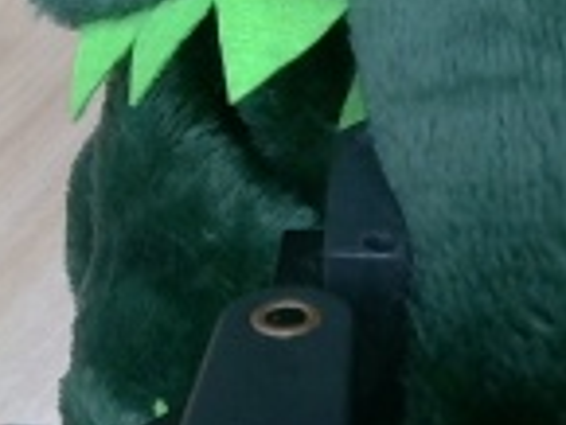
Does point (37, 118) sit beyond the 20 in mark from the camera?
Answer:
No.
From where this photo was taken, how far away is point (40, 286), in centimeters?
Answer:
I'd say 28 cm.
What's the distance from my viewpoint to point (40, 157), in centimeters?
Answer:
29 cm from the camera.
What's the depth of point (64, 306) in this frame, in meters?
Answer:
Close to 0.28 m.
